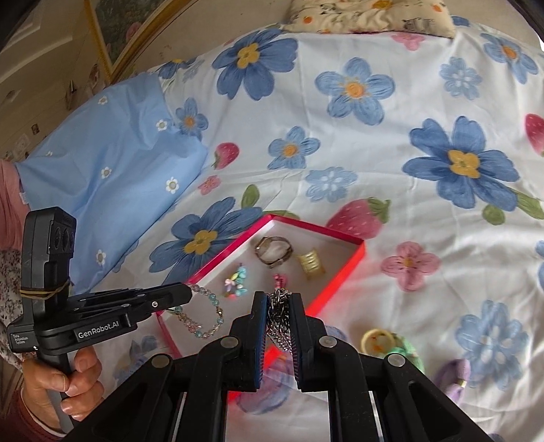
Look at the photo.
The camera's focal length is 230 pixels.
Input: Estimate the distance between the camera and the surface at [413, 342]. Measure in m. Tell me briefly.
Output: Looks like 0.173 meters.
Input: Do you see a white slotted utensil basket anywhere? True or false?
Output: false
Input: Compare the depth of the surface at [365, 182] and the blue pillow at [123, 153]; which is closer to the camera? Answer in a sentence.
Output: The surface at [365, 182] is in front.
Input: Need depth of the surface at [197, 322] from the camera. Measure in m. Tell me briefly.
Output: Around 0.307 meters.
